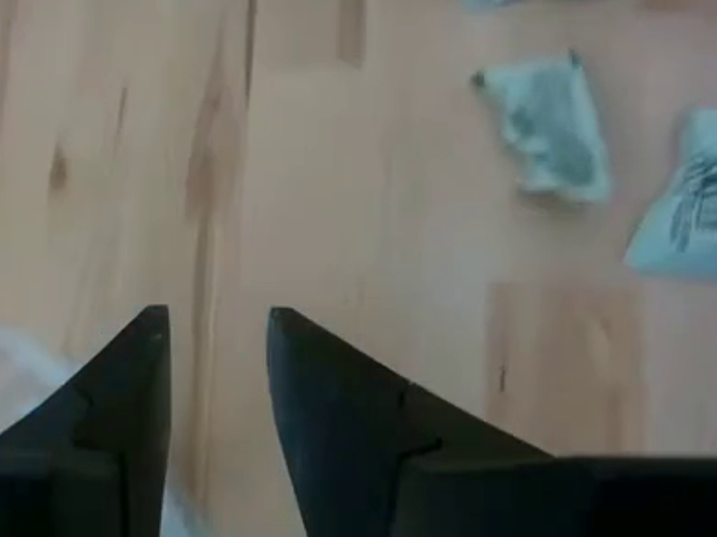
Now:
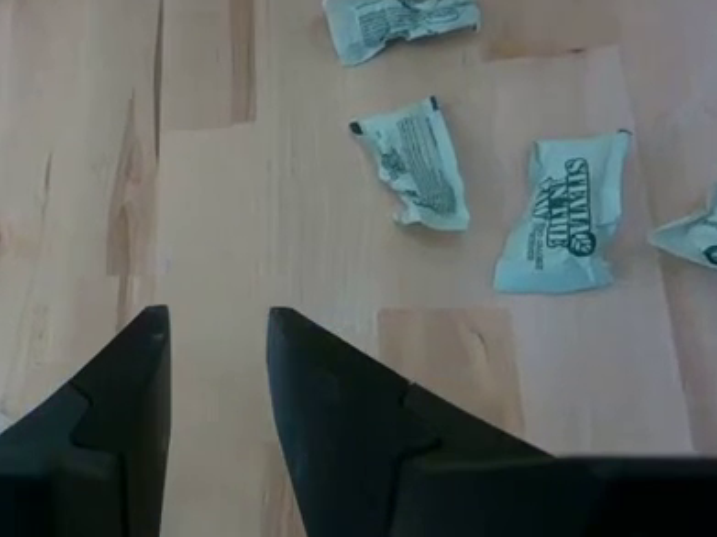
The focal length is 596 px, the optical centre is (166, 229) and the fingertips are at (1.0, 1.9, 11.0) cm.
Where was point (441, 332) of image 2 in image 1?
[558, 310]
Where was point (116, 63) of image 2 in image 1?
out of view
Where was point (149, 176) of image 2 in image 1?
[237, 116]
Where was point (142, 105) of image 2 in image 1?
[232, 35]
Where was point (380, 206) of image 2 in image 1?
[502, 168]
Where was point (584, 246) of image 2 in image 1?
out of view
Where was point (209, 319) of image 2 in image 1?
[297, 276]
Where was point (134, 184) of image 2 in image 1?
[220, 123]
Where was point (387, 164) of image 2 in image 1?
[514, 122]
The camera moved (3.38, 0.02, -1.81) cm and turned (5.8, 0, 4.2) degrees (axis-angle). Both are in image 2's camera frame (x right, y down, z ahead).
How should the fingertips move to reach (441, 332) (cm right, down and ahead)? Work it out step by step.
In image 1: (558, 310)
Lens distortion: small
Corrected for the turn = (558, 310) rotated by (-5.8, 0, -4.2) degrees = (572, 343)
Shift in x = 572 − 441 = 131 px
Pixels from centre = 572 − 166 = 406 px
Depth = (focal length × move right − pixels from centre × move ahead) ÷ shift = (596 × 3.38 − 406 × (-1.81)) ÷ 131 = (2014.48 − (-734.86)) ÷ 131 = 2749.34 ÷ 131 = 21.0 cm
Right of the camera = (x − centre x) × depth ÷ focal length = (441 − 166) × 21.0 ÷ 596 = 9.7 cm
Down from the camera = (y − centre y) × depth ÷ focal length = (332 − 229) × 21.0 ÷ 596 = 3.6 cm
From the fingertips = (right, down, depth) − fingertips = (9.7, 3.6, 21.0) − (1.0, 1.9, 11.0) = (8.7, 1.7, 10.0) cm
Between the fingers? no
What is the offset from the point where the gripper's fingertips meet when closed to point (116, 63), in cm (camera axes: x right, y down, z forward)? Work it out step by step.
In image 1: out of view, so can't triangulate
Estimated depth ≈ 28.1 cm
Right of the camera = (x − centre x) × depth ÷ focal length = (116 − 166) × 28.1 ÷ 596 = -2.4 cm
Down from the camera = (y − centre y) × depth ÷ focal length = (63 − 229) × 28.1 ÷ 596 = -7.8 cm
From the fingertips = (right, down, depth) − fingertips = (-2.4, -7.8, 28.1) − (1.0, 1.9, 11.0) = (-3.4, -9.7, 17.1) cm
Between the fingers? no
